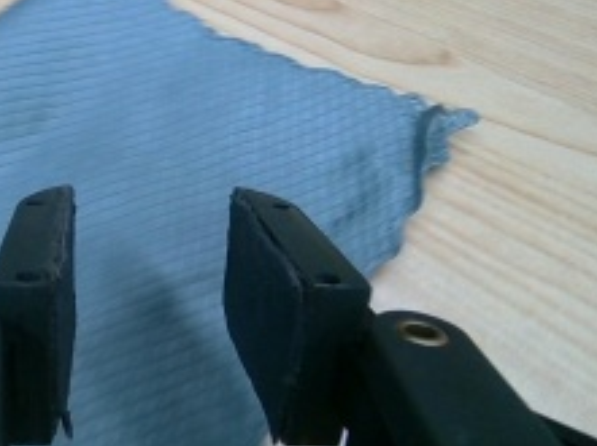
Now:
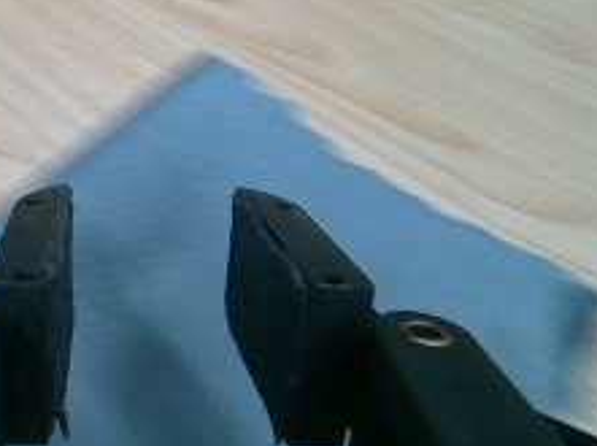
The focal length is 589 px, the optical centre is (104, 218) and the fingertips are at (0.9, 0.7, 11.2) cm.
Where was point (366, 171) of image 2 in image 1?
[239, 41]
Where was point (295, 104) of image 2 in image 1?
out of view
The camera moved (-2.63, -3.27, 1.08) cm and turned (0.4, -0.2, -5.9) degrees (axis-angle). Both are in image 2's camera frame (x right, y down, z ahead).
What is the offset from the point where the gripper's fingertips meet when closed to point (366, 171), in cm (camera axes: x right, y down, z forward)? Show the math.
Same point in image 1: (239, 41)
Lens distortion: small
Without the rotation = (239, 41) rotated by (-0.4, 0.2, 5.9) degrees = (258, 60)
Parallax in y = 60 − 171 = -111 px
Pixels from centre = 60 − 218 = -158 px
Depth = (focal length × move down − pixels from centre × move ahead) ÷ parallax = (589 × (-3.27) − (-158) × 1.08) ÷ (-111) = (-1926.03 − (-170.64)) ÷ (-111) = -1755.39 ÷ (-111) = 15.8 cm
Right of the camera = (x − centre x) × depth ÷ focal length = (366 − 104) × 15.8 ÷ 589 = 7.0 cm
Down from the camera = (y − centre y) × depth ÷ focal length = (171 − 218) × 15.8 ÷ 589 = -1.3 cm
Offset = (right, down, depth) − fingertips = (7.0, -1.3, 15.8) − (0.9, 0.7, 11.2) = (6.1, -2.0, 4.6) cm
Is that point where the fingertips would close? no
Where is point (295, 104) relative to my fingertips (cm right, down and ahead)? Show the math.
Same point in image 1: out of view, so can't triangulate
Depth ≈ 16.8 cm
Right of the camera = (x − centre x) × depth ÷ focal length = (295 − 104) × 16.8 ÷ 589 = 5.4 cm
Down from the camera = (y − centre y) × depth ÷ focal length = (104 − 218) × 16.8 ÷ 589 = -3.3 cm
Offset = (right, down, depth) − fingertips = (5.4, -3.3, 16.8) − (0.9, 0.7, 11.2) = (4.5, -4.0, 5.6) cm
Is that point where the fingertips would close? no
